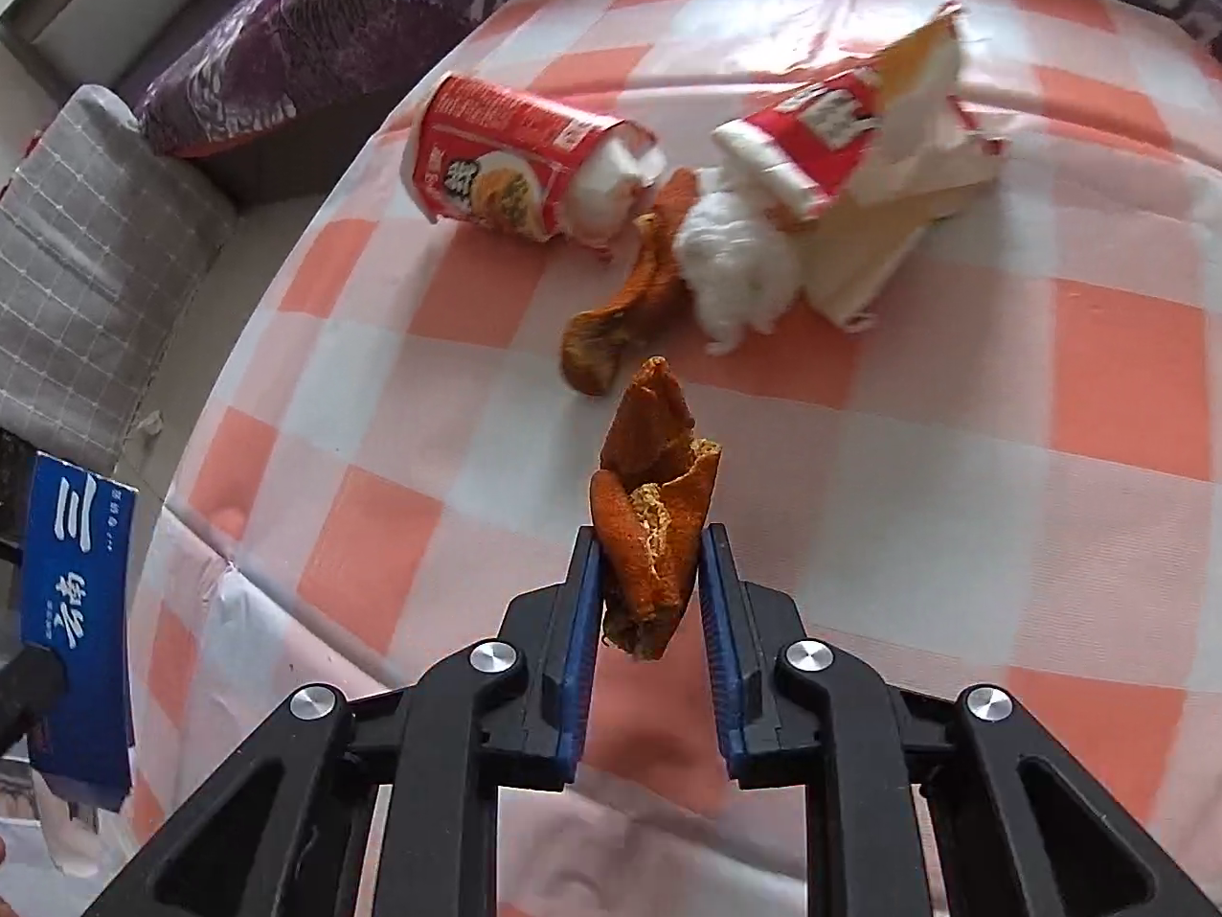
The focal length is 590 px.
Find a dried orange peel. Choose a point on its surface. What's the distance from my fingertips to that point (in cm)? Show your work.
Where the fingertips would meet: at (660, 564), depth ≈ 12.9 cm
Dried orange peel: at (652, 491), depth ≈ 11.5 cm
Forward = object depth − fingertip depth = 11.5 − 12.9 = -1.4 cm
Right of the fingertips ≈ -0.2 cm
Down from the fingertips ≈ -1.9 cm
Distance = √(forward² + right² + down²) = √((-1.4)² + (-0.2)² + (-1.9)²) = 2.4 cm
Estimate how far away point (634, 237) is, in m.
0.196
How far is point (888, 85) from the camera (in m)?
0.126
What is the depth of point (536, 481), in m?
0.175
